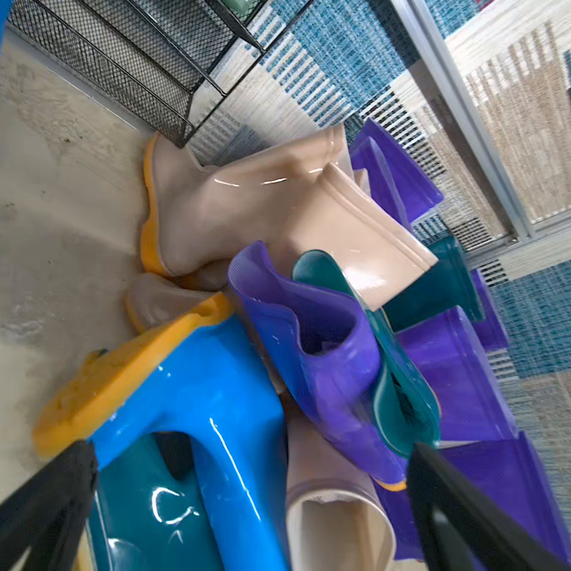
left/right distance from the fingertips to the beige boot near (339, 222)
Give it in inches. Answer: 3.1 to the right
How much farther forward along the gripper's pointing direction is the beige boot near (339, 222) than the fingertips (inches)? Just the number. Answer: 8.5
